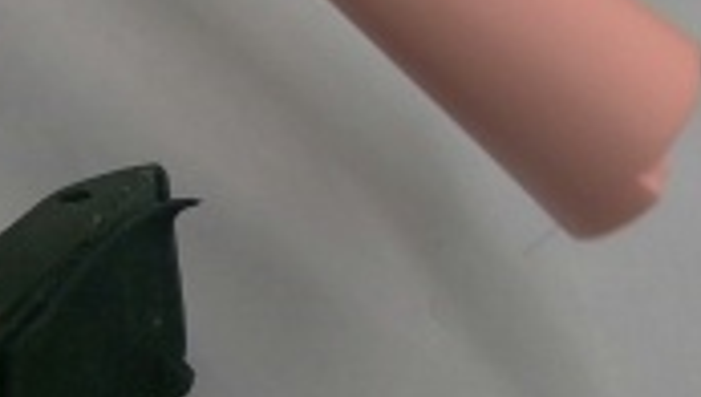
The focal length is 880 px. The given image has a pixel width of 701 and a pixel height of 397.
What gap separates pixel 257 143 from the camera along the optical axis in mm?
141

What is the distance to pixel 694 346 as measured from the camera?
0.589ft

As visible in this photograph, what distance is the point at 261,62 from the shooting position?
0.491 feet

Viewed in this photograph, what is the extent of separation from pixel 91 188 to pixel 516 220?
9.7 centimetres

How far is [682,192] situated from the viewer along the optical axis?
208mm

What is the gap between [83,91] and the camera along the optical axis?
0.420 feet

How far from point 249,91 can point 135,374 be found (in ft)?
0.220

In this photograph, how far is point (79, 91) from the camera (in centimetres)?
12.8

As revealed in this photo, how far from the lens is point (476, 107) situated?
0.106 metres

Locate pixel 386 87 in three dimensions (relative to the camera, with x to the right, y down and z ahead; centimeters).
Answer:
(0.7, -2.1, 16.5)

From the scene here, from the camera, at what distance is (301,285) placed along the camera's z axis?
5.18 inches

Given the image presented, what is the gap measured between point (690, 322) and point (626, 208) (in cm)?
9.3

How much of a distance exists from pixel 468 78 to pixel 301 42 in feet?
0.194

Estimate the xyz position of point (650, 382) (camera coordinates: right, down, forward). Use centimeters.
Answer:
(5.8, 3.6, 16.5)

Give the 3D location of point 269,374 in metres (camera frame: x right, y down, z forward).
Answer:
(-0.010, 0.024, 0.122)

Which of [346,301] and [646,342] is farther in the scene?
[646,342]

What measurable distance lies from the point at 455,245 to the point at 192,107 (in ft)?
0.165

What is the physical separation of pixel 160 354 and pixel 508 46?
51mm

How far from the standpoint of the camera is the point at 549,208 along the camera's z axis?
0.366 ft
